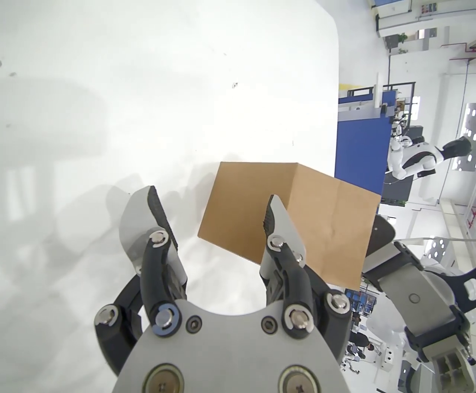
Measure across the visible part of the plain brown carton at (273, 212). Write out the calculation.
True size ≈ 14.0 cm
Opposite edges: (210, 195), (369, 238)
Size in pixels = √((369 − 210)² + (238 − 195)²) = 165 px
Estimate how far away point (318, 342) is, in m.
0.055
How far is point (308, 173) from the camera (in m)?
0.130
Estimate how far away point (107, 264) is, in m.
0.117
